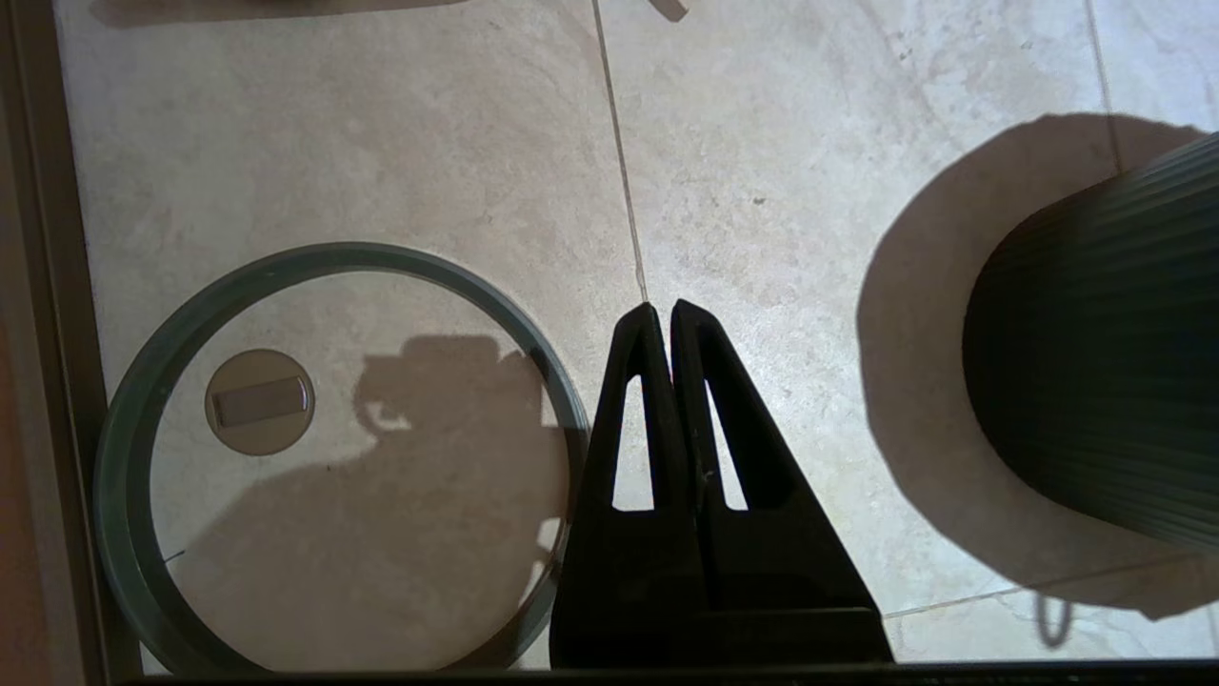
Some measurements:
Could the gripper sweep through the whole right half of the photo and hit the floor drain?
no
Panning which way, right or left, would carry the floor drain out of view before it ever reaches the centre?
right
